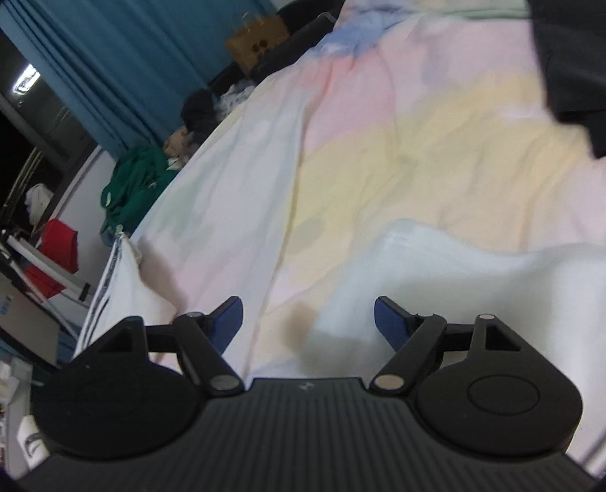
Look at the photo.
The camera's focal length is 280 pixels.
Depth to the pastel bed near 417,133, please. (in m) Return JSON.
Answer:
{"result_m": 0.267}
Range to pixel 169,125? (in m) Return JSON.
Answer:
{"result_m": 1.336}
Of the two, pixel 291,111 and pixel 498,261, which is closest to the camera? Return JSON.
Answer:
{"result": "pixel 498,261"}
